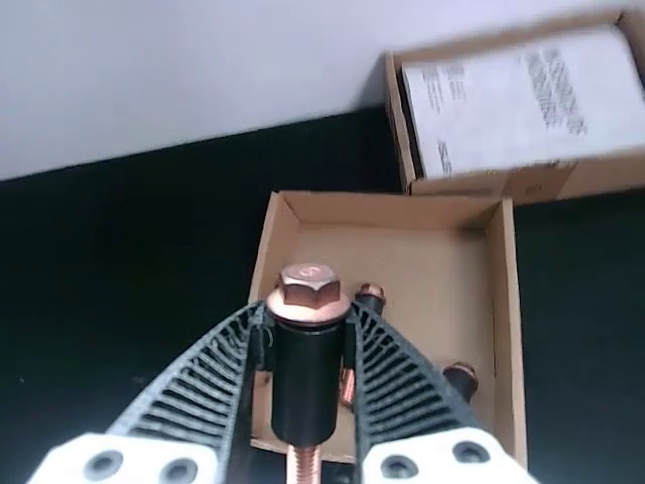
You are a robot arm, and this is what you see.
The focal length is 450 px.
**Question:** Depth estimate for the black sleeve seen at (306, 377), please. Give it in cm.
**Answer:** 12.3 centimeters.

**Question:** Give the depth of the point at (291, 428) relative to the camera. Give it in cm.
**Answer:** 12.9 centimeters.

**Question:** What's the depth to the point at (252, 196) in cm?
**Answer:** 36.3 centimeters.

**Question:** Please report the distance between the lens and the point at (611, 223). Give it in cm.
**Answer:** 30.4 centimeters.

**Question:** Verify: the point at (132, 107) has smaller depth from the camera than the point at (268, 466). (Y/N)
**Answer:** N.

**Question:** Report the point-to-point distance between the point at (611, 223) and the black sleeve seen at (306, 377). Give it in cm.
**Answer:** 26.9 centimeters.

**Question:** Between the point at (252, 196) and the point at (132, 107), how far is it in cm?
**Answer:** 11.7 centimeters.

